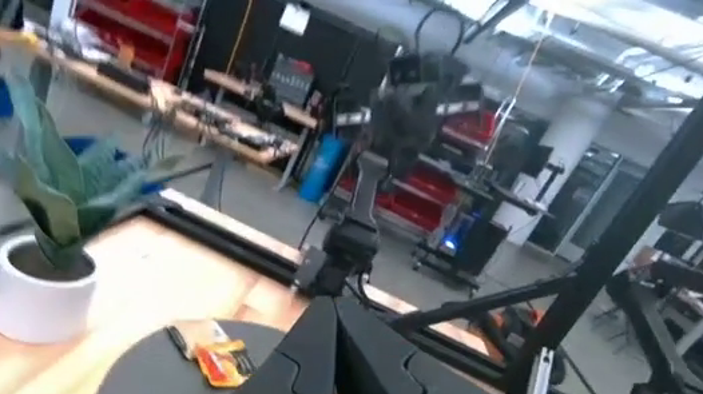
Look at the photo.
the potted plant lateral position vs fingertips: left 8.2 inches
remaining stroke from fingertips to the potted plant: 11.1 inches
